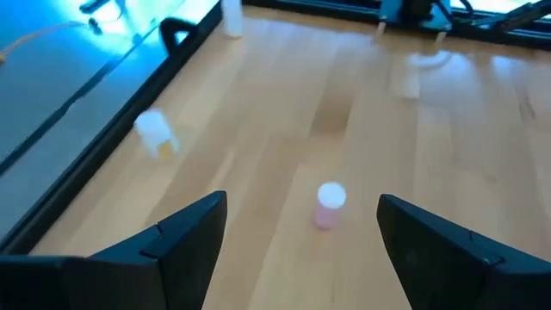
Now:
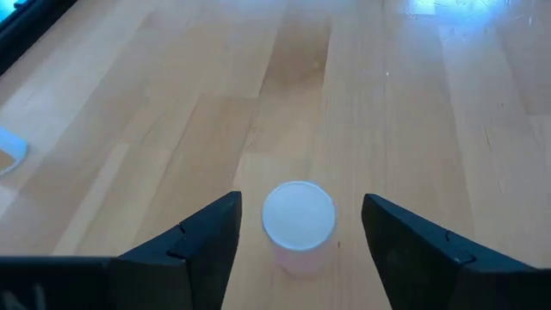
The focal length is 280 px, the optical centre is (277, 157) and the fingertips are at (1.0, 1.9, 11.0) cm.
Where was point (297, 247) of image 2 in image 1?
[331, 208]
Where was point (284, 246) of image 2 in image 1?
[326, 207]
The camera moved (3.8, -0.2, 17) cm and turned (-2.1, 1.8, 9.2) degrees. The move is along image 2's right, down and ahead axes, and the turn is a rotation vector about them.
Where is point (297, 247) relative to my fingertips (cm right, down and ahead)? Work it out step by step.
In image 1: (331, 208)
Lens distortion: small
Corrected for the turn = (331, 208) rotated by (2.1, -1.8, -9.2) degrees = (328, 189)
Disparity in y = 189 − 247 = -58 px
Pixels from centre = 189 − 157 = 32 px
Depth = (focal length × move down − pixels from centre × move ahead) / disparity = (280 × (-0.2) − 32 × 17) / (-58) = (-56 − 544) / (-58) = -600 / (-58) = 10.3 cm
Right of the camera = (x − centre x) × depth / focal length = (297 − 277) × 10.3 / 280 = 0.7 cm
Down from the camera = (y − centre y) × depth / focal length = (247 − 157) × 10.3 / 280 = 3.3 cm
Offset = (right, down, depth) − fingertips = (0.7, 3.3, 10.3) − (1.0, 1.9, 11.0) = (-0.3, 1.4, -0.7) cm
Between the fingers? maybe
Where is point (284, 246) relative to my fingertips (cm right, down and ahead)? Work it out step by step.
In image 1: (326, 207)
Lens distortion: small
Corrected for the turn = (326, 207) rotated by (2.1, -1.8, -9.2) degrees = (323, 189)
Disparity in y = 189 − 246 = -57 px
Pixels from centre = 189 − 157 = 32 px
Depth = (focal length × move down − pixels from centre × move ahead) / disparity = (280 × (-0.2) − 32 × 17) / (-57) = (-56 − 544) / (-57) = -600 / (-57) = 10.5 cm
Right of the camera = (x − centre x) × depth / focal length = (284 − 277) × 10.5 / 280 = 0.3 cm
Down from the camera = (y − centre y) × depth / focal length = (246 − 157) × 10.5 / 280 = 3.3 cm
Offset = (right, down, depth) − fingertips = (0.3, 3.3, 10.5) − (1.0, 1.9, 11.0) = (-0.7, 1.4, -0.5) cm
Between the fingers? maybe
